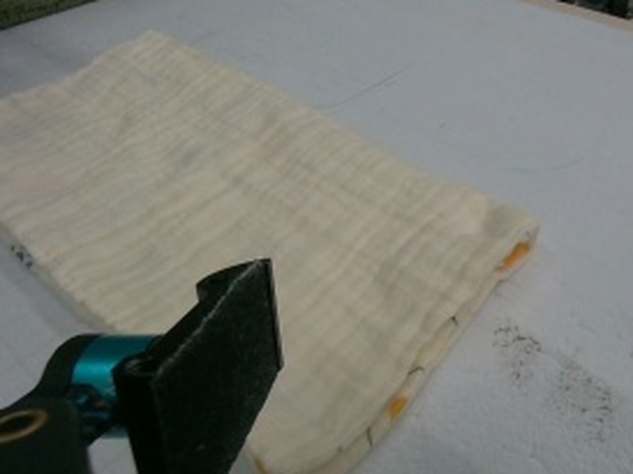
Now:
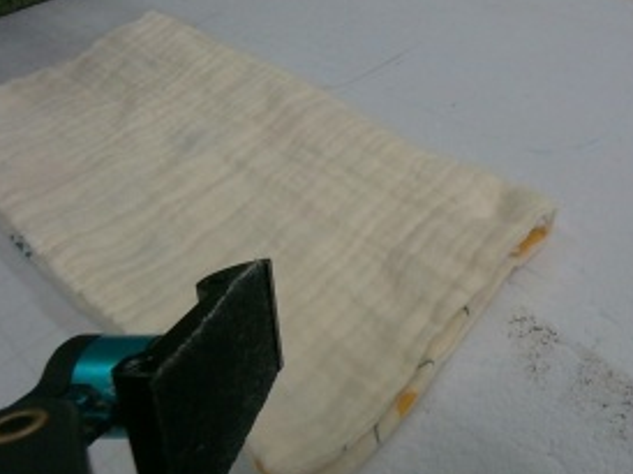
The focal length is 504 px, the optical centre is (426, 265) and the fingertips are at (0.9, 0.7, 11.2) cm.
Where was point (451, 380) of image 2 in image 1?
[440, 386]
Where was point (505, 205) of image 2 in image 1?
[491, 221]
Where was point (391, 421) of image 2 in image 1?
[383, 425]
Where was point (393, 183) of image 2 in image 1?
[385, 200]
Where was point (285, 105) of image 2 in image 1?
[281, 123]
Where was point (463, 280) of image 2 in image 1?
[451, 292]
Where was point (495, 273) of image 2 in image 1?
[481, 286]
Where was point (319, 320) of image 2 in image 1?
[315, 328]
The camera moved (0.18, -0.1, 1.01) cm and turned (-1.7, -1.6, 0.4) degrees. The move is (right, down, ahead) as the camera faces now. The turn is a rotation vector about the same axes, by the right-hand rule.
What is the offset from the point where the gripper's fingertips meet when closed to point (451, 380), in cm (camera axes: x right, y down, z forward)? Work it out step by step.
In image 1: (440, 386)
Lens distortion: small
Without the rotation = (440, 386) rotated by (1.7, 1.6, -0.4) degrees = (455, 370)
Disparity in y = 370 − 380 = -10 px
Pixels from centre = 370 − 265 = 105 px
Depth = (focal length × move down − pixels from centre × move ahead) / disparity = (504 × (-0.1) − 105 × 1.01) / (-10) = (-50.4 − 106.05) / (-10) = -156.45 / (-10) = 15.6 cm
Right of the camera = (x − centre x) × depth / focal length = (451 − 426) × 15.6 / 504 = 0.8 cm
Down from the camera = (y − centre y) × depth / focal length = (380 − 265) × 15.6 / 504 = 3.6 cm
Offset = (right, down, depth) − fingertips = (0.8, 3.6, 15.6) − (0.9, 0.7, 11.2) = (-0.1, 2.9, 4.4) cm
Would the fingertips close on that exact spot? no
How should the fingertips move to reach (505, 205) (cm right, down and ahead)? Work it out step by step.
In image 1: (491, 221)
Lens distortion: small
Without the rotation = (491, 221) rotated by (1.7, 1.6, -0.4) degrees = (505, 205)
Disparity in x = 505 − 505 = 0 px, too small to triangulate
Estimated depth ≈ 20.3 cm
Right of the camera = (x − centre x) × depth / focal length = (505 − 426) × 20.3 / 504 = 3.2 cm
Down from the camera = (y − centre y) × depth / focal length = (205 − 265) × 20.3 / 504 = -2.4 cm
Offset = (right, down, depth) − fingertips = (3.2, -2.4, 20.3) − (0.9, 0.7, 11.2) = (2.3, -3.1, 9.1) cm
Would the fingertips close on that exact spot? no
